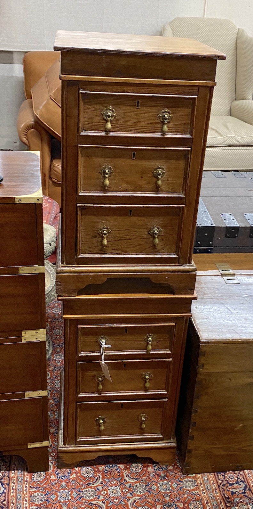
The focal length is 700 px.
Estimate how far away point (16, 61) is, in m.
4.80
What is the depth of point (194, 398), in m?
2.28
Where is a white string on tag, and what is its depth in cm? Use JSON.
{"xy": [102, 361], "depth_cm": 222.2}
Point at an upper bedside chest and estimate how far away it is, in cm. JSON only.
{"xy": [131, 147], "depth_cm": 197.5}
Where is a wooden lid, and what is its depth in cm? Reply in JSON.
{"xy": [133, 44], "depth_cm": 197.6}
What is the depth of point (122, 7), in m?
4.71
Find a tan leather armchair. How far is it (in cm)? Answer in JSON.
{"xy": [41, 114], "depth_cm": 377.4}
